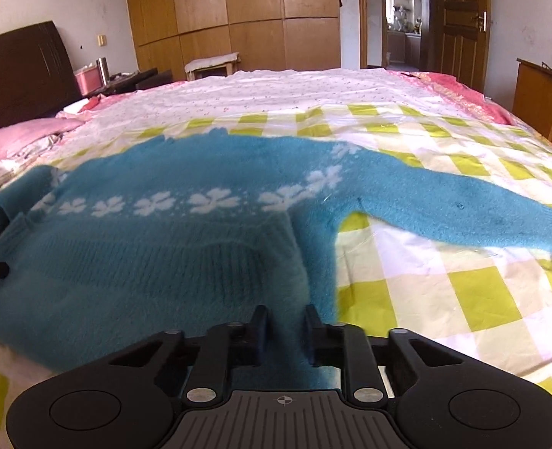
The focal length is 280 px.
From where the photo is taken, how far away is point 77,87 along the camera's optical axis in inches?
46.84

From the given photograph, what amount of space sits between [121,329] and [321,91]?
711mm

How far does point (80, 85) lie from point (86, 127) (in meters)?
0.757

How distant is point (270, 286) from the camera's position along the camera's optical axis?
0.524 ft

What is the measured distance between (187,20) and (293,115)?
1998 mm

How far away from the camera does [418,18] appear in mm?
3920

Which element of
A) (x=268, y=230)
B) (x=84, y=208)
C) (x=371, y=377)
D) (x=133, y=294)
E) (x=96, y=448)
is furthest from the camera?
(x=84, y=208)

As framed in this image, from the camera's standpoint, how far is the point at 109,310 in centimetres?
16.5

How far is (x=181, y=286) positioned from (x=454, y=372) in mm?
184

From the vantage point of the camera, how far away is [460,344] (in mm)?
148

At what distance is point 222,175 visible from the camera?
32.3cm

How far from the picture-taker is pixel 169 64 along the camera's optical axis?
6.506 feet

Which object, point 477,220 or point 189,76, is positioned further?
point 189,76

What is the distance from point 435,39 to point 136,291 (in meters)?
3.332

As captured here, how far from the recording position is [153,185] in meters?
0.328

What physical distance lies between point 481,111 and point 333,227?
74.1 cm

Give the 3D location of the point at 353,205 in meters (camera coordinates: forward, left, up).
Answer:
(0.229, -0.064, 0.016)

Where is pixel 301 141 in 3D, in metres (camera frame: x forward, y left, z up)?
(0.362, -0.032, 0.109)

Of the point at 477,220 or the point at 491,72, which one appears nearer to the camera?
the point at 477,220

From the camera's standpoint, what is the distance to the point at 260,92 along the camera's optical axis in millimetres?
742

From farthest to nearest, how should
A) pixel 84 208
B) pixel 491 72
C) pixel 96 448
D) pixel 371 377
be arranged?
pixel 491 72
pixel 84 208
pixel 371 377
pixel 96 448

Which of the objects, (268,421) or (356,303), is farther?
(356,303)

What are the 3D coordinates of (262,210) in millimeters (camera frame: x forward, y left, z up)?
(258, 12, 12)
